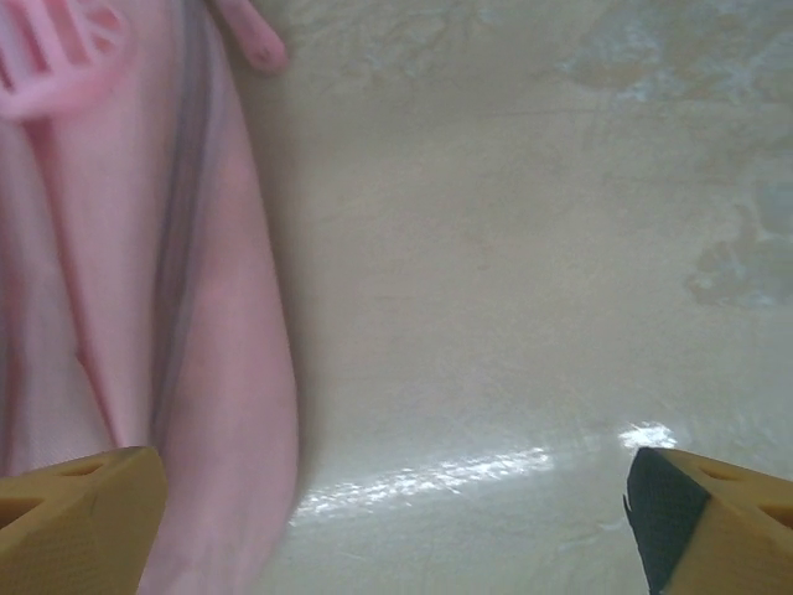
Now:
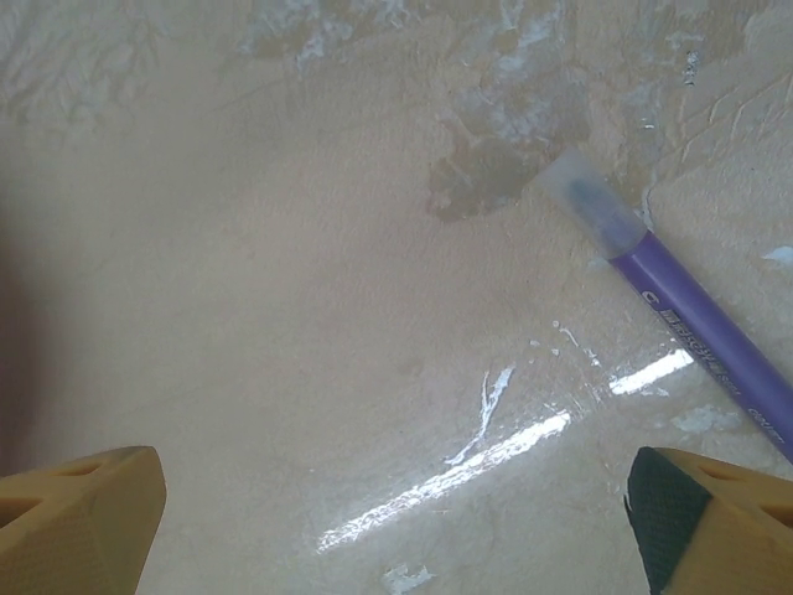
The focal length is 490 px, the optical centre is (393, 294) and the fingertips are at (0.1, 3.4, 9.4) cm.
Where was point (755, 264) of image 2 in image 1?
out of view
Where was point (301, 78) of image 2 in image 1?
[611, 116]
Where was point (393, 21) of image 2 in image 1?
[731, 95]
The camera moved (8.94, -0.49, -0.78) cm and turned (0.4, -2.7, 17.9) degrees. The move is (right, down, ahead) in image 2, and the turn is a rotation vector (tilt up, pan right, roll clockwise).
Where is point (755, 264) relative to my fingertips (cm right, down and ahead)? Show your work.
Same point in image 1: out of view, so can't triangulate
Depth ≈ 15.3 cm
Right of the camera = (x − centre x) × depth / focal length = (755 − 393) × 15.3 / 490 = 11.3 cm
Down from the camera = (y − centre y) × depth / focal length = (264 − 294) × 15.3 / 490 = -0.9 cm
From the fingertips = (right, down, depth) − fingertips = (11.3, -0.9, 15.3) − (0.1, 3.4, 9.4) = (11.2, -4.3, 5.9) cm
Between the fingers? no
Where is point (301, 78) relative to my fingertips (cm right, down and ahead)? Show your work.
Same point in image 1: (611, 116)
Lens distortion: small
Without the rotation = (611, 116) rotated by (-0.4, 2.7, -17.9) degrees = (572, 54)
Shift in x = 572 − 301 = 271 px
Pixels from centre = 572 − 393 = 179 px
Depth = (focal length × move right − pixels from centre × move ahead) / shift = (490 × 8.94 − 179 × (-0.78)) / 271 = (4380.6 − (-139.62)) / 271 = 4520.22 / 271 = 16.7 cm
Right of the camera = (x − centre x) × depth / focal length = (301 − 393) × 16.7 / 490 = -3.1 cm
Down from the camera = (y − centre y) × depth / focal length = (78 − 294) × 16.7 / 490 = -7.4 cm
From the fingertips = (right, down, depth) − fingertips = (-3.1, -7.4, 16.7) − (0.1, 3.4, 9.4) = (-3.2, -10.8, 7.3) cm
Between the fingers? no
